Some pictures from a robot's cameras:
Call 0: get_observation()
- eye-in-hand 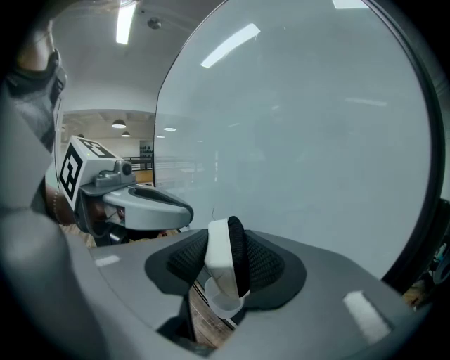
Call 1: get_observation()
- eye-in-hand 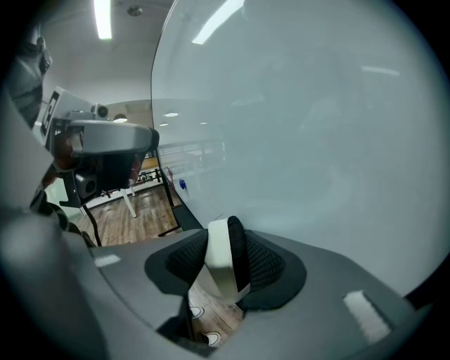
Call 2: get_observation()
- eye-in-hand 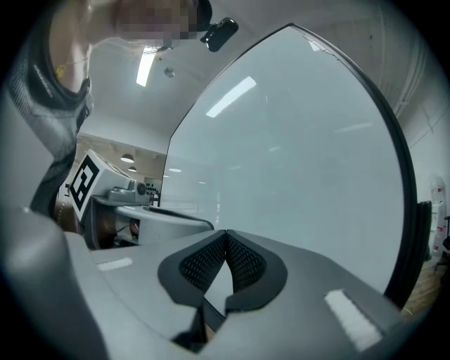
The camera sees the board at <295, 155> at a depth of 12.5 cm.
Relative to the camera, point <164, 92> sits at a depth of 141.8 cm.
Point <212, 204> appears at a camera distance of 25.9 cm.
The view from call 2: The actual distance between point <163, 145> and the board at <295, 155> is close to 310.7 cm.
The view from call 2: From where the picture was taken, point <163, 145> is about 253.4 cm away.
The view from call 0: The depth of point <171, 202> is 12.6 cm.
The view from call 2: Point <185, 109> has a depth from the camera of 184.0 cm.
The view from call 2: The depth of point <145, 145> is 229.3 cm.
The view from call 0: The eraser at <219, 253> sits 8.7 cm from the camera.
